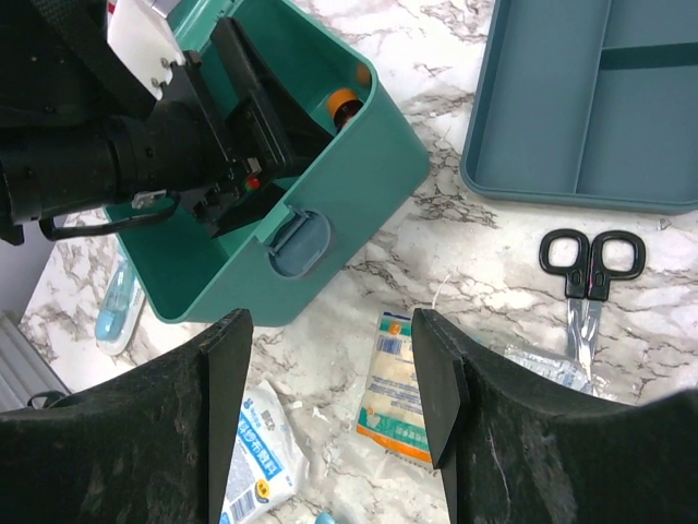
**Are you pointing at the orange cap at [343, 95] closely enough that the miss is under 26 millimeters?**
no

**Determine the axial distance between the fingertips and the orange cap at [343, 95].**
approx. 259 millimeters

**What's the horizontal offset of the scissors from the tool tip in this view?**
165 millimeters to the right

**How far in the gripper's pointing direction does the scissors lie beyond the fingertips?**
approx. 89 millimeters

